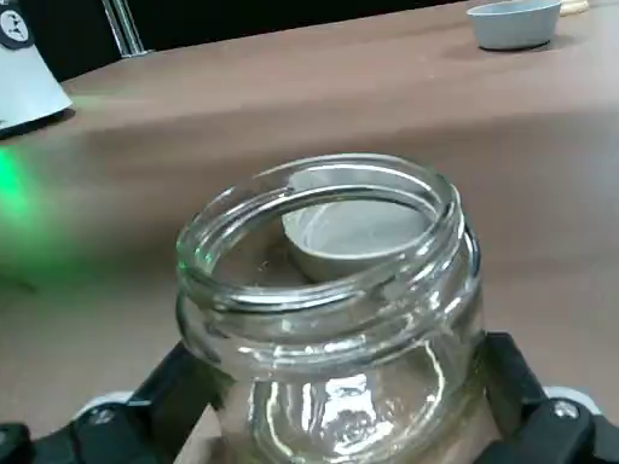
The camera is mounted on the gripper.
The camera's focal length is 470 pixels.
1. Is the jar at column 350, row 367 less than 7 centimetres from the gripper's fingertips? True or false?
True.
